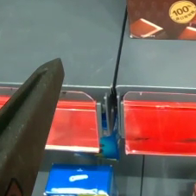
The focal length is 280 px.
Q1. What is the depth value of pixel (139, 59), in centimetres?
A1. approximately 20.4 centimeters

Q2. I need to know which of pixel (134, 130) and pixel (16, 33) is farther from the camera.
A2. pixel (16, 33)

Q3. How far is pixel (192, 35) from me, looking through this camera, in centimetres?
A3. approximately 20.4 centimeters

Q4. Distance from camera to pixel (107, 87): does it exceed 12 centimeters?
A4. yes

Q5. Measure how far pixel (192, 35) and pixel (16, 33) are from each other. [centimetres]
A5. approximately 14.2 centimeters

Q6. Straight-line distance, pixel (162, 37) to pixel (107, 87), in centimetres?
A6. approximately 6.1 centimeters

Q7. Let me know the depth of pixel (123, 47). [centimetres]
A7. approximately 21.5 centimeters

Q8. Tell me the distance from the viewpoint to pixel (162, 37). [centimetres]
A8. approximately 21.2 centimeters

